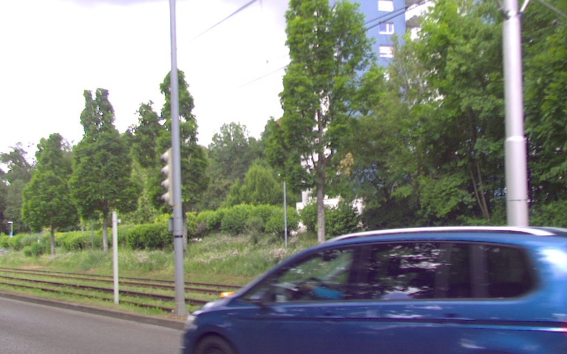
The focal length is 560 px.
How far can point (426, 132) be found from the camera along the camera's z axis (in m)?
21.5

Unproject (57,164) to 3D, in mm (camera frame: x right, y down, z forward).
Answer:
(-17639, -873, 43732)

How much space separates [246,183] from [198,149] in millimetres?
39470

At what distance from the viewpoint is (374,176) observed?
25.9 meters

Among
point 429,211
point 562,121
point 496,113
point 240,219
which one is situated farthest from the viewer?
point 240,219

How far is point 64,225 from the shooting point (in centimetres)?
4297

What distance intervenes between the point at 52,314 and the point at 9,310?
2095 mm

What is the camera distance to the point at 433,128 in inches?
848

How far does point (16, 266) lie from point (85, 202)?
17.9m

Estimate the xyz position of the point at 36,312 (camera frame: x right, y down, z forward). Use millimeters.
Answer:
(-6150, 3281, 13616)

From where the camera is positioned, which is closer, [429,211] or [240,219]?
[429,211]

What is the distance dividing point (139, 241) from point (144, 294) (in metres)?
21.0

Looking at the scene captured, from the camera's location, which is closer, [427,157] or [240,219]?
[427,157]

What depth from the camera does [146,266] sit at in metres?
29.3

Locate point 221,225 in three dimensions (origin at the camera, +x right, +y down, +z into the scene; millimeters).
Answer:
(-3908, 2969, 35335)

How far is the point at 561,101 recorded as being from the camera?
43.4 ft

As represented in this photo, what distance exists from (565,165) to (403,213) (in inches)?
266

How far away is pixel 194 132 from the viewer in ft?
91.0

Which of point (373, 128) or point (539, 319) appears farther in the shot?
point (373, 128)

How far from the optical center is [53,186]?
4266cm

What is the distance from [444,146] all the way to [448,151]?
329 millimetres

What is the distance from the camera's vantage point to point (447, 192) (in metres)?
21.8

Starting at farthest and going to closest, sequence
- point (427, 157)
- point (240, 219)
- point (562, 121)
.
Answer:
point (240, 219) > point (427, 157) > point (562, 121)
